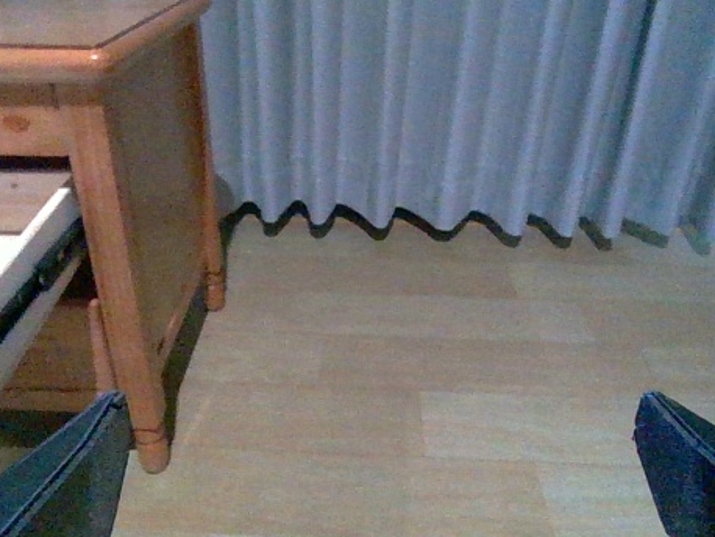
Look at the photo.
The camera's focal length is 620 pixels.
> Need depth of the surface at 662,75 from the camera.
about 1126 millimeters
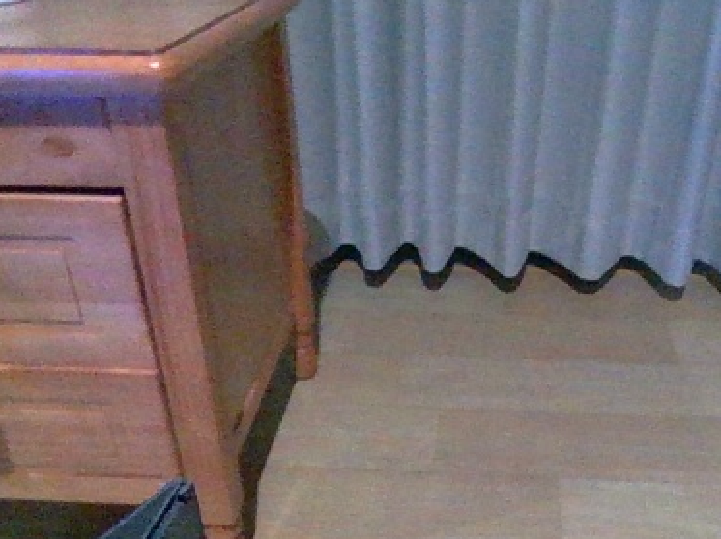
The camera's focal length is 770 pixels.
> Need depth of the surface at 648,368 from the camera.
about 1060 millimeters
